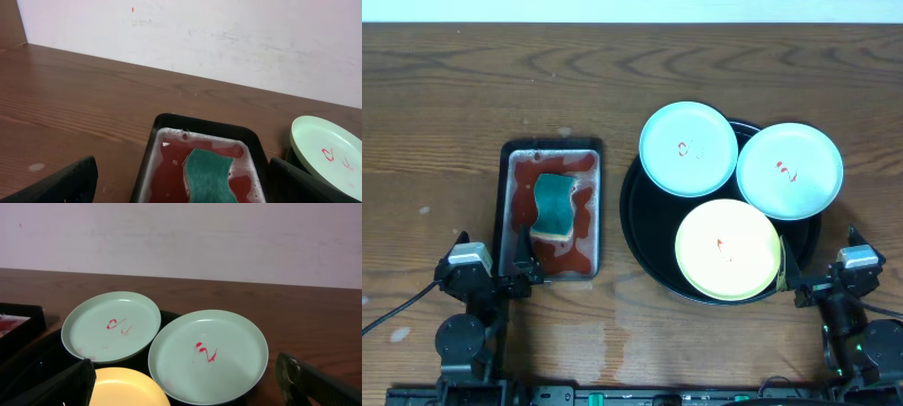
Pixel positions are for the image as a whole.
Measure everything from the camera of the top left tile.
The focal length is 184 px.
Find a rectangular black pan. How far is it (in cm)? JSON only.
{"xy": [169, 121], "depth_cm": 34.1}
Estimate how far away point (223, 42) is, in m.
0.55
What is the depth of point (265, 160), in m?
0.30
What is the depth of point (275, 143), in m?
0.39
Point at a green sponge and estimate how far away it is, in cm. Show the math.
Location: (209, 175)
Edges: (185, 175), (228, 175)
Size in the image = 228 - 185 = 43 px
True size ~ 6.2 cm
Depth = focal length * true size / size in the image = 184 * 6.2 / 43 = 26.5 cm
